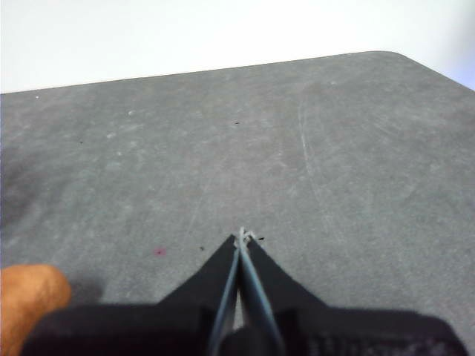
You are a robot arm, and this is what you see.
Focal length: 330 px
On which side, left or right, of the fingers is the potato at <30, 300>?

It's left for the potato at <30, 300>.

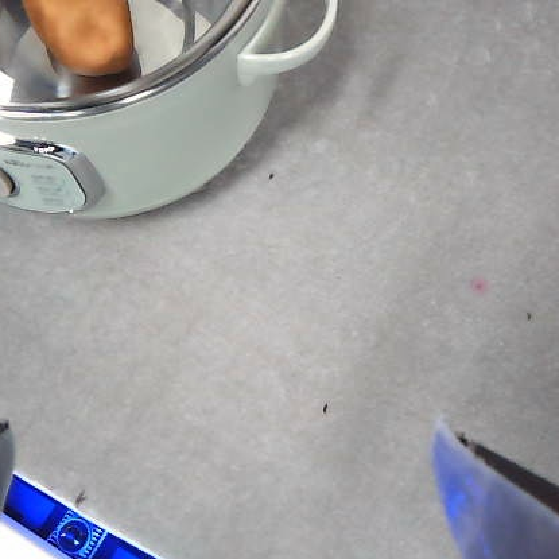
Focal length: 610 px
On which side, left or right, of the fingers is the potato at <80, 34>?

It's left for the potato at <80, 34>.

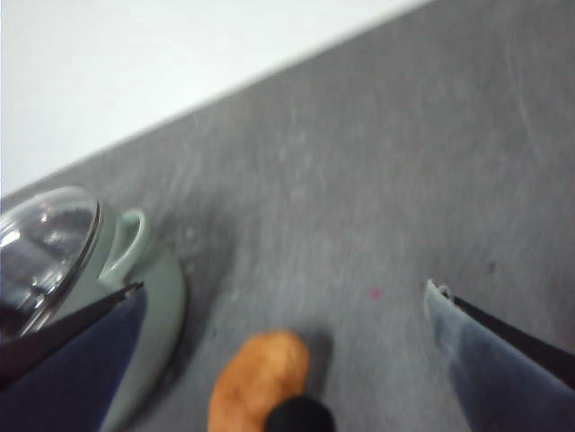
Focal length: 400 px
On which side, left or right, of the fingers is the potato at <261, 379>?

It's left for the potato at <261, 379>.

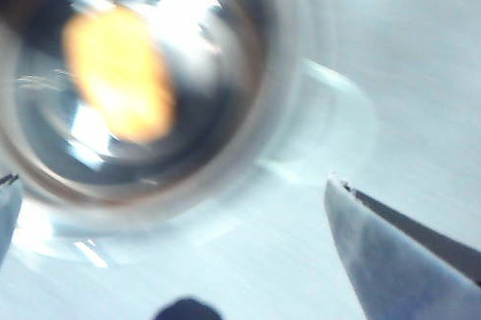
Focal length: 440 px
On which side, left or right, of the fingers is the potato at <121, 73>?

It's left for the potato at <121, 73>.

